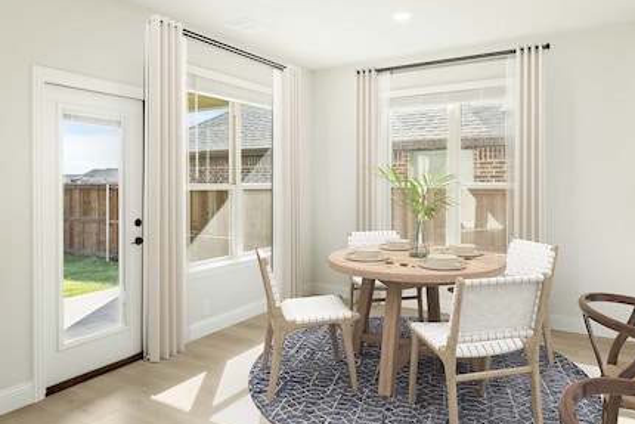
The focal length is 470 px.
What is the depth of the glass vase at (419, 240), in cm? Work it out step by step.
Edge pixels: (424, 219), (418, 258)
Actual size: about 28.6 cm
Size in pixels = sqrt((424 - 418)^2 + (258 - 219)^2) = 39 px
Depth = focal length * actual size / size in pixels = 470 * 28.6 / 39 = 344.7 cm
